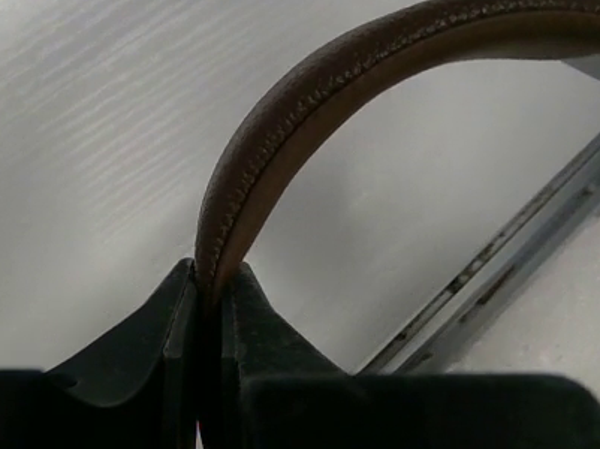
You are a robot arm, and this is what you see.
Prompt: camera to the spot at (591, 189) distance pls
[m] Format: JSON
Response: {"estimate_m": 0.332}

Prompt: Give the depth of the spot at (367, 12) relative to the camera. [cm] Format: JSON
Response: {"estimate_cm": 25.7}

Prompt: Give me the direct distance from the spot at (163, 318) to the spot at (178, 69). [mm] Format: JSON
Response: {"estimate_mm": 146}

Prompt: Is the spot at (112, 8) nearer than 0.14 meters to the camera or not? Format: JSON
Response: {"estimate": false}

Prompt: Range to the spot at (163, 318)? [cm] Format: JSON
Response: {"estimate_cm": 9.9}

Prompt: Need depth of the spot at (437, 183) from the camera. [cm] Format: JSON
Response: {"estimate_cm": 28.5}

